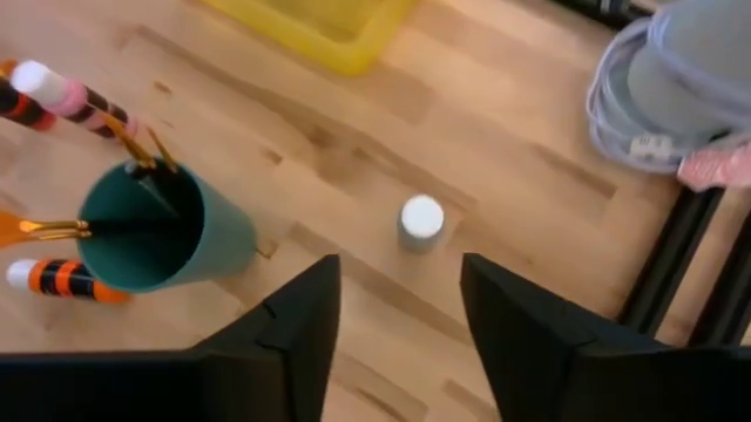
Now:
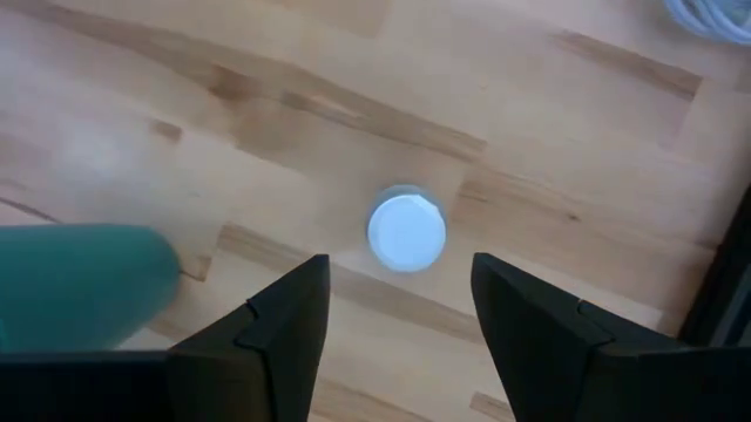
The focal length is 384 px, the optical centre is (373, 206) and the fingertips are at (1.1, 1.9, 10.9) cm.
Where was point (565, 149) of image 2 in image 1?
[528, 215]
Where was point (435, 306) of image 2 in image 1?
[430, 307]
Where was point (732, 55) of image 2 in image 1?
[634, 176]
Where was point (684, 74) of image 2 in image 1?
[607, 183]
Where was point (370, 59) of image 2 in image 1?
[412, 137]
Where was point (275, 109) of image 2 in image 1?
[346, 157]
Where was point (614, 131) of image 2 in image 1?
[561, 210]
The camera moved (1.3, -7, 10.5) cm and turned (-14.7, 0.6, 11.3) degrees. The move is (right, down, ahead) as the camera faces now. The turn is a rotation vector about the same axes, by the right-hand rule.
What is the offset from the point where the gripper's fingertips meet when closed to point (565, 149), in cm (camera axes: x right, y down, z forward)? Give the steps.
Match in image 1: (528, 215)
Lens distortion: small
Without the rotation = (528, 215) rotated by (14.7, -0.6, -11.3) degrees = (518, 84)
Disparity in y = 84 - 149 = -65 px
Pixels from centre = 84 - 206 = -122 px
Depth = (focal length * move down - pixels from centre * move ahead) / disparity = (384 * (-7) - (-122) * 10.5) / (-65) = (-2688 - (-1281)) / (-65) = -1407 / (-65) = 21.6 cm
Right of the camera = (x - centre x) * depth / focal length = (565 - 373) * 21.6 / 384 = 10.8 cm
Down from the camera = (y - centre y) * depth / focal length = (149 - 206) * 21.6 / 384 = -3.2 cm
Offset = (right, down, depth) - fingertips = (10.8, -3.2, 21.6) - (1.1, 1.9, 10.9) = (9.7, -5.1, 10.7) cm
Between the fingers? no
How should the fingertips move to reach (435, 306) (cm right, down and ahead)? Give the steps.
Match in image 1: (430, 307)
Lens distortion: small
Without the rotation = (430, 307) rotated by (14.7, -0.6, -11.3) degrees = (433, 195)
Disparity in y = 195 - 306 = -111 px
Pixels from centre = 195 - 206 = -11 px
Depth = (focal length * move down - pixels from centre * move ahead) / disparity = (384 * (-7) - (-11) * 10.5) / (-111) = (-2688 - (-115.5)) / (-111) = -2572.5 / (-111) = 23.2 cm
Right of the camera = (x - centre x) * depth / focal length = (435 - 373) * 23.2 / 384 = 3.7 cm
Down from the camera = (y - centre y) * depth / focal length = (306 - 206) * 23.2 / 384 = 6.0 cm
Offset = (right, down, depth) - fingertips = (3.7, 6.0, 23.2) - (1.1, 1.9, 10.9) = (2.6, 4.1, 12.3) cm
Between the fingers? no
